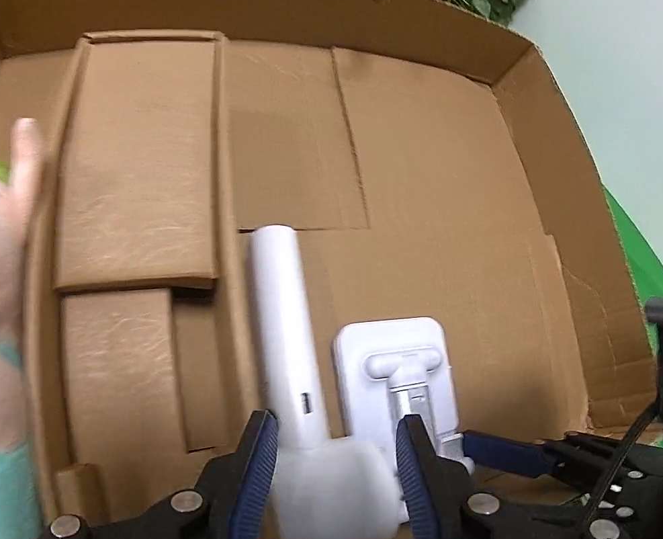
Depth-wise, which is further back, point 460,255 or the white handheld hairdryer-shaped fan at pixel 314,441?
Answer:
Point 460,255
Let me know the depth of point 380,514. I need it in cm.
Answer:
About 15.2 cm
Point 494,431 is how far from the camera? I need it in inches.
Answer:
About 9.1 in
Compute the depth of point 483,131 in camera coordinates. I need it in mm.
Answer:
About 321 mm
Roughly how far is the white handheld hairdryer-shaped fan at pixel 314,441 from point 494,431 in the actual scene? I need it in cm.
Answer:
About 13.4 cm
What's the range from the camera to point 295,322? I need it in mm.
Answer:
About 174 mm
